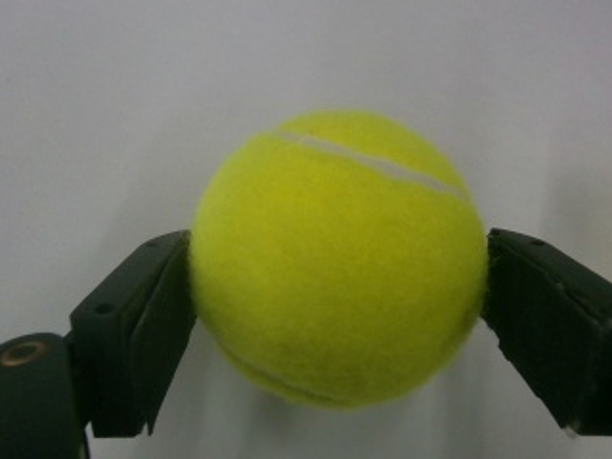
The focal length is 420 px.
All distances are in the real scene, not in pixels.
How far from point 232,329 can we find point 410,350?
3.4cm

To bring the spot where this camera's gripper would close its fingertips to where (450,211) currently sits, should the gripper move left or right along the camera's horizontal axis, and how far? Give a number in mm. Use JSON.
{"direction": "right", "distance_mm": 20}

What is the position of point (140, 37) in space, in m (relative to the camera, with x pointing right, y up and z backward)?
(-0.058, 0.067, -0.143)

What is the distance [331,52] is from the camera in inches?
6.13

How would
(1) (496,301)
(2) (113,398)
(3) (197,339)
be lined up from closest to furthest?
(2) (113,398)
(1) (496,301)
(3) (197,339)

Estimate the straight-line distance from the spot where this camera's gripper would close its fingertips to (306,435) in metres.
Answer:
0.051

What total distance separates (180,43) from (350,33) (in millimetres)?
64

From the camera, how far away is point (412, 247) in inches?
2.97

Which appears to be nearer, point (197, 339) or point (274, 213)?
point (274, 213)

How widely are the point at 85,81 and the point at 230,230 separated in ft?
0.311

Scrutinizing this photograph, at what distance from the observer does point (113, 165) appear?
129 millimetres

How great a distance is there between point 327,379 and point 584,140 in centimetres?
15.2

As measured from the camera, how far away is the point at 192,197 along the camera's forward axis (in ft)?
0.428

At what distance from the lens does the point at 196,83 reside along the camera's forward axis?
142mm

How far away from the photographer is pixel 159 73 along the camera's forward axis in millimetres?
141

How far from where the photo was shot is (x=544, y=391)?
0.078 m

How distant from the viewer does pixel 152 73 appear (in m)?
0.140

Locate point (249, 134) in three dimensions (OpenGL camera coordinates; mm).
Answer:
(-19, 32, -140)

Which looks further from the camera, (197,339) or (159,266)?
(197,339)

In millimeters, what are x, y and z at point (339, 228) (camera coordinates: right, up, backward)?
(6, 0, -74)

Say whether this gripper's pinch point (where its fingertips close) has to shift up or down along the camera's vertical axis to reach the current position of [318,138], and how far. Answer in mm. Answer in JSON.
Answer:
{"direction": "up", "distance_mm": 25}

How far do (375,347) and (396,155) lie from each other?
3.7cm

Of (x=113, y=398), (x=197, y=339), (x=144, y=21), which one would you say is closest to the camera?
(x=113, y=398)

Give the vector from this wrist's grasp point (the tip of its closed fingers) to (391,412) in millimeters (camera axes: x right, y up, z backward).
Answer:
(18, -46, -9)

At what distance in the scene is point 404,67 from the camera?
0.159 metres

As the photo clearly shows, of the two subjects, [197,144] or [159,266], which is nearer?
[159,266]

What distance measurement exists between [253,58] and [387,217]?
0.100 m
